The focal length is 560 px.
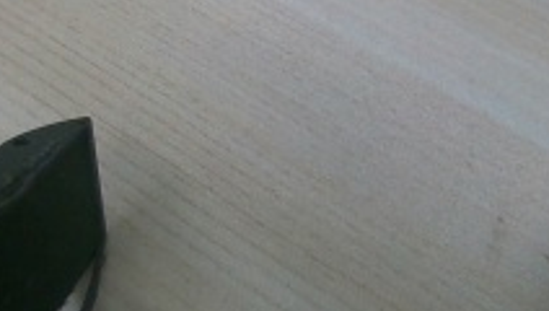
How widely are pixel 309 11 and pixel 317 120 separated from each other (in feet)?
0.09

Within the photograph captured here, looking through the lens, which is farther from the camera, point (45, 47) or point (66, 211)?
point (45, 47)

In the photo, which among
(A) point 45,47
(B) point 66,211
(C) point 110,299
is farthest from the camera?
(A) point 45,47

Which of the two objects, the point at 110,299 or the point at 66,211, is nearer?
the point at 66,211

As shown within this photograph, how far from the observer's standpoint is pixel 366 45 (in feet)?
0.39

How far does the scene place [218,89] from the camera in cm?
11.7

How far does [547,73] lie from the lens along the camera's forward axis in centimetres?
11.2

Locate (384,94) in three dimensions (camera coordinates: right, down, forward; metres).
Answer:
(0.023, -0.013, 0.114)

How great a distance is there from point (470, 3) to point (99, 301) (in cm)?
9.6

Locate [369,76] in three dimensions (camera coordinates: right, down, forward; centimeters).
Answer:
(2.0, -1.7, 11.5)

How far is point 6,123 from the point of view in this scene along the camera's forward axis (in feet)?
0.39

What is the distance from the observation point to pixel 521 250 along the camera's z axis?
3.95 inches

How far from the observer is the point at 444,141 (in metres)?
0.11

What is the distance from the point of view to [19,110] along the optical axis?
11.9cm

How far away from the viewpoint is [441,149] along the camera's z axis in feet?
0.36

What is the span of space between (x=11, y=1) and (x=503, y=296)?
0.394 feet

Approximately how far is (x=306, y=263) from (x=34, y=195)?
0.05 meters

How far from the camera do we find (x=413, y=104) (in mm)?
112

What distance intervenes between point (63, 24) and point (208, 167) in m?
0.05

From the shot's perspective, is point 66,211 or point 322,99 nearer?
point 66,211

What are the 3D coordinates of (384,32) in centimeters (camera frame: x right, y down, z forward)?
(2.4, -2.7, 11.9)

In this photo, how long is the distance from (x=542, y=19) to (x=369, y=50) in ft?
0.13

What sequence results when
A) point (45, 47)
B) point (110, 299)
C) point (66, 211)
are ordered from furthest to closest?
point (45, 47), point (110, 299), point (66, 211)
